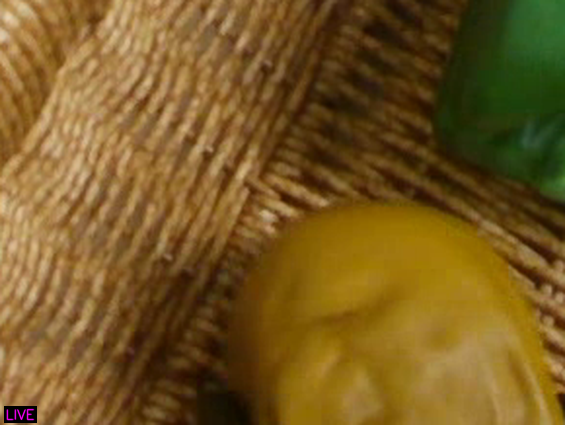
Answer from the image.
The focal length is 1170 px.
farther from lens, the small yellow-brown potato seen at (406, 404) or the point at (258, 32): The point at (258, 32)
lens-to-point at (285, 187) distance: 24 cm
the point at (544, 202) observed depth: 24 cm
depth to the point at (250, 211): 24 cm
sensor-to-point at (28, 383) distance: 21 cm
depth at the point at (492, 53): 20 cm
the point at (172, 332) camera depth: 23 cm
